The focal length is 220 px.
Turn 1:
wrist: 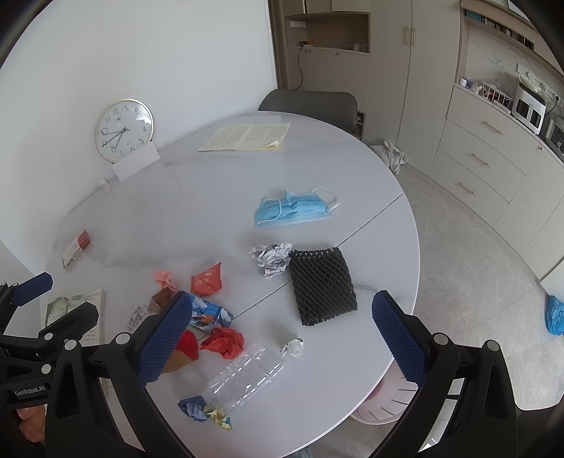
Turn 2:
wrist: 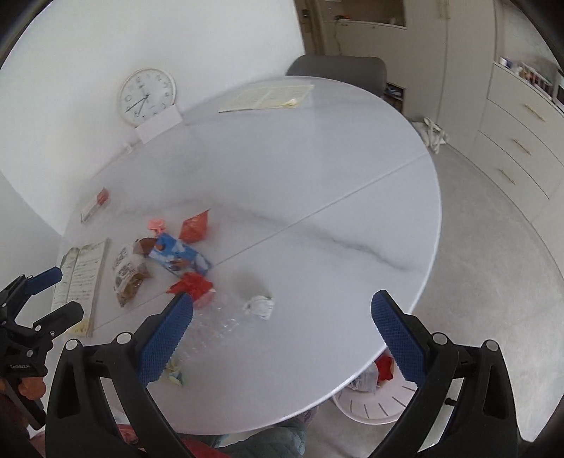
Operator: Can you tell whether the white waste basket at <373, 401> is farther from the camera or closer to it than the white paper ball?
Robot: farther
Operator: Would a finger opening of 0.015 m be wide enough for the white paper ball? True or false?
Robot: False
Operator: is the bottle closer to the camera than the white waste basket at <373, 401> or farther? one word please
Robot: closer
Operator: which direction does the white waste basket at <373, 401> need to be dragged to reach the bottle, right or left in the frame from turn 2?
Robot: left
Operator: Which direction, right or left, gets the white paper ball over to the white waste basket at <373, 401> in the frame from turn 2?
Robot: right
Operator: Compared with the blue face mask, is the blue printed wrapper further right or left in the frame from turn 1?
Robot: left
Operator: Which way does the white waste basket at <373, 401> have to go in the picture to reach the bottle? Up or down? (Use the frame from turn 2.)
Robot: up
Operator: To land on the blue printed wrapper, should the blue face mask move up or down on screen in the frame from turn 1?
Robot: down
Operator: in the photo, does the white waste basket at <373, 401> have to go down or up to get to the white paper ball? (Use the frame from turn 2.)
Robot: up
